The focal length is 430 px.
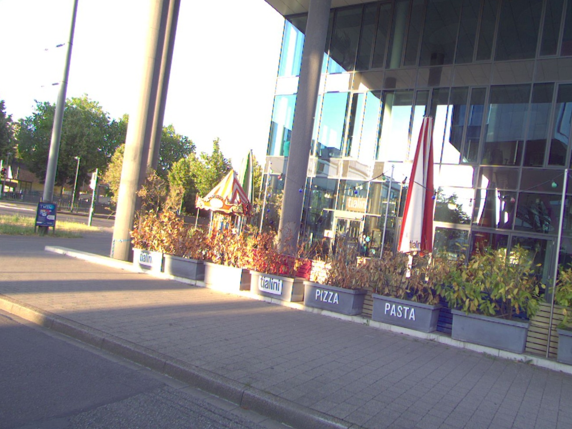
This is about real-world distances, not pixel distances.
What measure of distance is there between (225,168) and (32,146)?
50.0 meters

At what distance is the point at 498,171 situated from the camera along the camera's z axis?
13796 mm

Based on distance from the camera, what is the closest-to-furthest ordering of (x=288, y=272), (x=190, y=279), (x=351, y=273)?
(x=351, y=273), (x=288, y=272), (x=190, y=279)

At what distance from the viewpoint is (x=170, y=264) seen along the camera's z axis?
9.59m

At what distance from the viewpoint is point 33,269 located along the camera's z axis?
9.10 metres

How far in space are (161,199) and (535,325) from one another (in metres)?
10.0

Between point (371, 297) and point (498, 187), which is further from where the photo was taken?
point (498, 187)

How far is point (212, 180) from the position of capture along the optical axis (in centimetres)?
3115

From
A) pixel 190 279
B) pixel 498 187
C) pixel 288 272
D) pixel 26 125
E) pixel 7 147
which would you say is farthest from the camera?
pixel 26 125

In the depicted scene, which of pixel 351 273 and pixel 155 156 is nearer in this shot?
pixel 351 273

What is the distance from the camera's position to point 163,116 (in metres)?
14.4

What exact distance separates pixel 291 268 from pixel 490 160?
9.62m

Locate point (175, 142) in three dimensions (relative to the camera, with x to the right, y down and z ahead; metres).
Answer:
(-19.40, -12.18, 79.77)

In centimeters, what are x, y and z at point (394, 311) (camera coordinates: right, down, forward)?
(169, 145, 647)

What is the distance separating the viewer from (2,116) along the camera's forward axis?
55.3m

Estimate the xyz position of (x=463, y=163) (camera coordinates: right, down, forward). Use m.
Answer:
(6.19, -1.72, 14.51)

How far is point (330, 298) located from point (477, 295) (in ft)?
7.82

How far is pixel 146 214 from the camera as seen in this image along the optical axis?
12426mm

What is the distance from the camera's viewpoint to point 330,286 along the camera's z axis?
7.62 metres

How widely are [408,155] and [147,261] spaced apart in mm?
10053

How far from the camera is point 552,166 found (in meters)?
12.8

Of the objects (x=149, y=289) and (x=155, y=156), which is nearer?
(x=149, y=289)

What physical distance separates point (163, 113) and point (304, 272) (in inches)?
337
